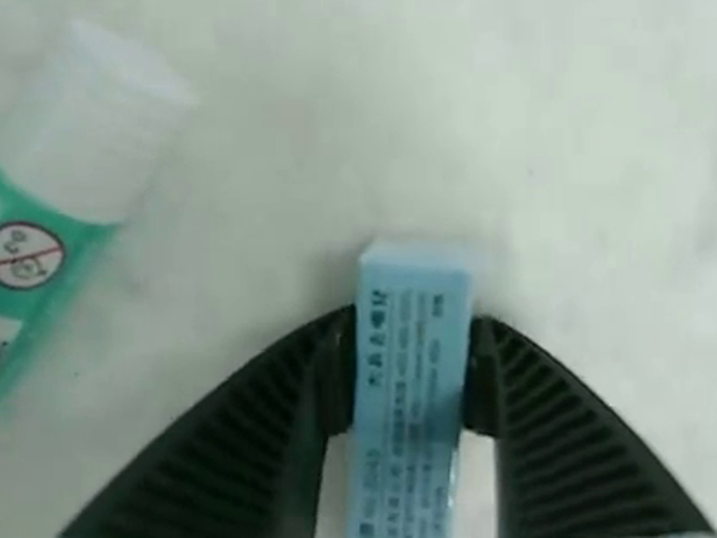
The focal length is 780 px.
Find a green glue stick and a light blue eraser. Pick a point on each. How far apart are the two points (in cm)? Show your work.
Green glue stick: pixel (0, 283), depth ≈ 10.2 cm
Light blue eraser: pixel (407, 439), depth ≈ 12.0 cm
Difference in the image plane ≈ 5.8 cm
Depth difference = 12.0 − 10.2 = 1.8 cm
Distance = √(difference in the image plane² + depth difference²) = √(5.8² + 1.8²) = 6.1 cm
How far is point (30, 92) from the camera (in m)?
0.105
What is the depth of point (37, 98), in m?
0.103
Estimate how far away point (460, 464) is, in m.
0.134
